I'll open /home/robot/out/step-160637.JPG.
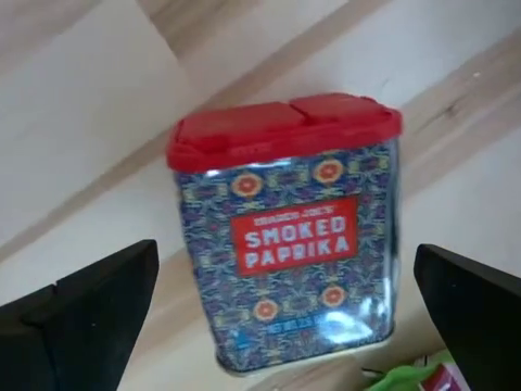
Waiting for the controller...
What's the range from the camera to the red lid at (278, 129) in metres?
0.092 meters
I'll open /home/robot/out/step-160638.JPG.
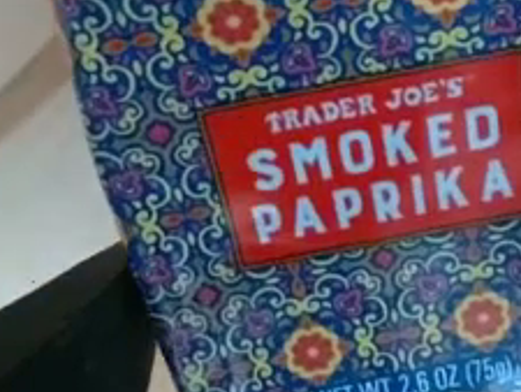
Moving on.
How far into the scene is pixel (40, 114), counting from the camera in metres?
0.132 meters
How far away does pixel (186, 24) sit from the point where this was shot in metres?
0.079 meters
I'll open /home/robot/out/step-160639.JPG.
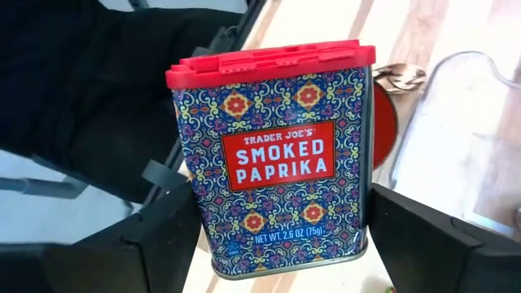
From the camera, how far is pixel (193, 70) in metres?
0.078 meters
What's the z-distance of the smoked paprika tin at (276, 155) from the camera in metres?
0.087 meters
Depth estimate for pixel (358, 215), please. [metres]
0.097 meters
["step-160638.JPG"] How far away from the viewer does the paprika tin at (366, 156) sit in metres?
0.085 meters
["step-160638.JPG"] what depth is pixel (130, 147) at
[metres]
0.086 meters
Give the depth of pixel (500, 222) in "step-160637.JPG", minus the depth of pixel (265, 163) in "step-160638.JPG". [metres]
0.083 meters
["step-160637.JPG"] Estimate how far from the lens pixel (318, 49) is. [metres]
0.126 meters
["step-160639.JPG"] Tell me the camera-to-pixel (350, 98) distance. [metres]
0.081 meters
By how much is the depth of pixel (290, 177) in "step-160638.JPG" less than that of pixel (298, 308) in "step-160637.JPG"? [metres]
0.025 meters
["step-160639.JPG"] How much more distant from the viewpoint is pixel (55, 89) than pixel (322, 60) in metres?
0.482 meters
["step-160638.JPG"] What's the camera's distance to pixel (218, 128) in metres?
0.084 meters
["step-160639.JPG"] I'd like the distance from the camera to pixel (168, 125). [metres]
0.631 meters
